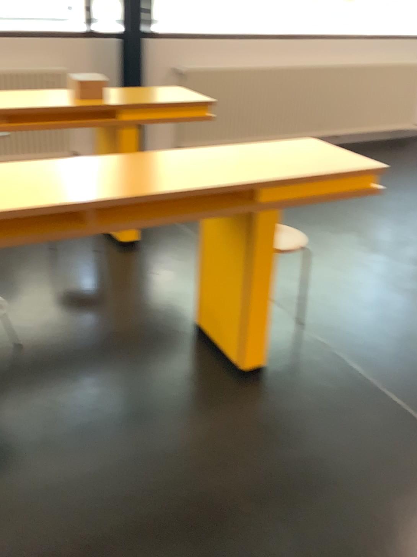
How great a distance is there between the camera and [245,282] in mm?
2572

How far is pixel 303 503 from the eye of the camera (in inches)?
80.2

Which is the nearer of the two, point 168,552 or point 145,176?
point 168,552

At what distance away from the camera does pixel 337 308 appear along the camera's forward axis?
10.7 ft

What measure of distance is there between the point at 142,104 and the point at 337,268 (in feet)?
5.03

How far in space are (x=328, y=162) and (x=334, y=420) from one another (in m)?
1.05

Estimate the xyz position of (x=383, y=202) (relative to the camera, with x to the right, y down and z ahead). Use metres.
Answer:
(1.39, -0.61, 4.81)

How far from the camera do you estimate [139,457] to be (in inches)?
85.7

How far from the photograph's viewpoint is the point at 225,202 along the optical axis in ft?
7.10

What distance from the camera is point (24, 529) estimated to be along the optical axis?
188 cm

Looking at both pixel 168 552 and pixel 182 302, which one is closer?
pixel 168 552

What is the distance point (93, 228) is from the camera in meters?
1.98

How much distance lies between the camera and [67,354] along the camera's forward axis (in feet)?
8.92

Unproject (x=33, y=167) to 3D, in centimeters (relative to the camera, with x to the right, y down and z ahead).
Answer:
(-64, -40, 218)

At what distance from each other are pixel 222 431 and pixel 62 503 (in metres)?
0.64

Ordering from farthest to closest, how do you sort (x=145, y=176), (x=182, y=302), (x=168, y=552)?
(x=182, y=302), (x=145, y=176), (x=168, y=552)

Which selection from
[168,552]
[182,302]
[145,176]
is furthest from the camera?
[182,302]

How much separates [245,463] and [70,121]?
79.8 inches

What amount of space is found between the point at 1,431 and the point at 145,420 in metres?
0.52

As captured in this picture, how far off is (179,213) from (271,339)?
93 centimetres

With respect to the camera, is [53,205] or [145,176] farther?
[145,176]

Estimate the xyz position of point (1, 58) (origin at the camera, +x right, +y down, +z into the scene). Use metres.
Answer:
(-1.63, -1.73, 4.68)

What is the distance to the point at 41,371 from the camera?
2590mm
